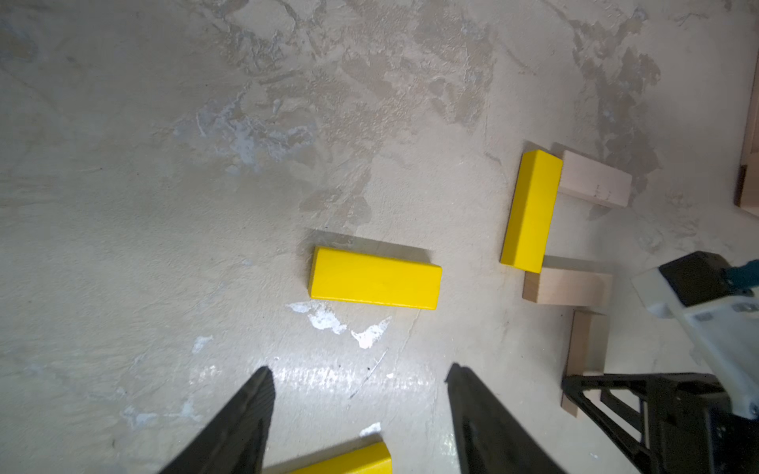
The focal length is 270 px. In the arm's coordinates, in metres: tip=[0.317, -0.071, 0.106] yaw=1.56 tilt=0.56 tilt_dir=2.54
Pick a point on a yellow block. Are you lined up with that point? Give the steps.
Yellow block: at (352, 277)
Spot straight below the gripper: (325, 307)
Error right in the picture ≈ 0.014 m
Error up in the picture ≈ 0.022 m
Picture right, in the arm's axes = (cos(yaw), sin(yaw)) = (cos(1.56), sin(1.56)) = (0.011, 1.000)
Picture up, in the arm's axes = (-sin(yaw), cos(yaw)) = (-1.000, 0.011)
Move = error right × picture right + error up × picture up = 0.014 × (0.011, 1.000) + 0.022 × (-1.000, 0.011) = (-0.022, 0.014) m
New position = tip + move = (0.317, -0.071) + (-0.022, 0.014) = (0.295, -0.057) m
Distance to move = √((-0.022)² + 0.014²) = 0.026 m
Lined up (within 0.02 m)? 0.026 ≥ 0.02, so no
